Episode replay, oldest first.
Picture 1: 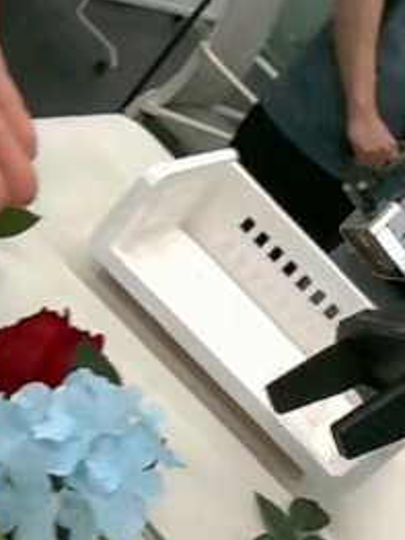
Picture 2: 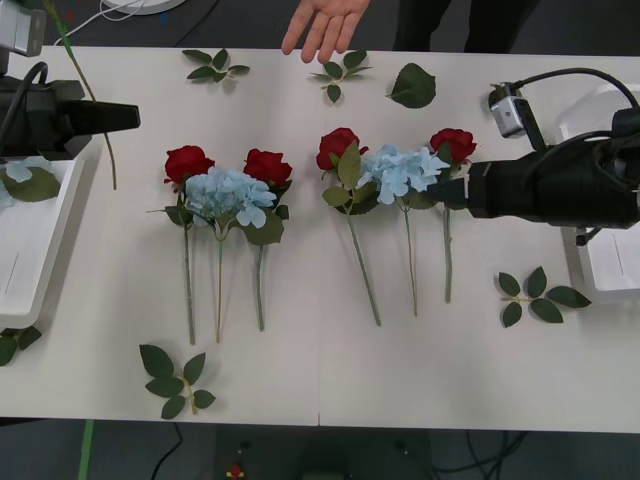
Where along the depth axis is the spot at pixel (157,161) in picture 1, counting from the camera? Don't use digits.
one hundred eighteen centimetres
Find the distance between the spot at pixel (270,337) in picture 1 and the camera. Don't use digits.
ninety-nine centimetres
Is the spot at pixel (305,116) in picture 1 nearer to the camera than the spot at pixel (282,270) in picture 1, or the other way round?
the spot at pixel (282,270) in picture 1
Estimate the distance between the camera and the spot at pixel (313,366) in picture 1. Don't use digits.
fifty-two centimetres
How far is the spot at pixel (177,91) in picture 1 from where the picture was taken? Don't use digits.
two hundred twenty-one centimetres
